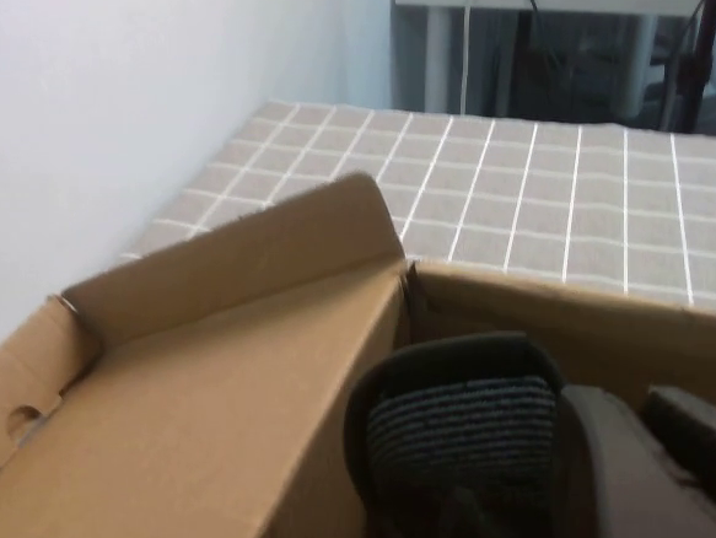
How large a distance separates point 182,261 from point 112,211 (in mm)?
214

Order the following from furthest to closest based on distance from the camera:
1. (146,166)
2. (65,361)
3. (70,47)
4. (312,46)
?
(312,46)
(146,166)
(70,47)
(65,361)

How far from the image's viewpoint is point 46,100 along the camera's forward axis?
0.463 m

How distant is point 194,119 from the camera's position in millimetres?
645

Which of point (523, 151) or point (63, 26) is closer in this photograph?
point (63, 26)

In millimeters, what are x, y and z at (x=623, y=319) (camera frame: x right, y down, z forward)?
(101, 20, 289)

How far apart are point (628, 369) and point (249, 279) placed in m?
0.171

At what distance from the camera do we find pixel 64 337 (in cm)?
39.7

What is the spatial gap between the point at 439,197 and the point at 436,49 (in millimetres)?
582

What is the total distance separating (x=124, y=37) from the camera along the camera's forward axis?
53.4cm

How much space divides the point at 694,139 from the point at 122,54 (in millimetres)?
487

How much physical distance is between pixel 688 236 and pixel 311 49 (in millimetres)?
503

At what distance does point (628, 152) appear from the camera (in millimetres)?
661

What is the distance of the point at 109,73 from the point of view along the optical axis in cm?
52.2

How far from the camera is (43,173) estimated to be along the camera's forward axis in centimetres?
47.0

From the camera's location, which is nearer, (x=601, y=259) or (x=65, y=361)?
(x=65, y=361)

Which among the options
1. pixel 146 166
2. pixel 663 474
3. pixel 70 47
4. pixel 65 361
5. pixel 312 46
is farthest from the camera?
pixel 312 46

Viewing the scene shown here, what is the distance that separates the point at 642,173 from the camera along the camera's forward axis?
631mm

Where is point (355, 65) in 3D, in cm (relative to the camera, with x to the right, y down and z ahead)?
(-0.4, -28.7, 106.3)

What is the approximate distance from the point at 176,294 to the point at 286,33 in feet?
1.679

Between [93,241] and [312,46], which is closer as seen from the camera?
[93,241]

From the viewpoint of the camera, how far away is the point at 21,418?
1.202 ft

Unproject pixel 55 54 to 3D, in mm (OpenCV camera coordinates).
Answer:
(-188, -133, 466)
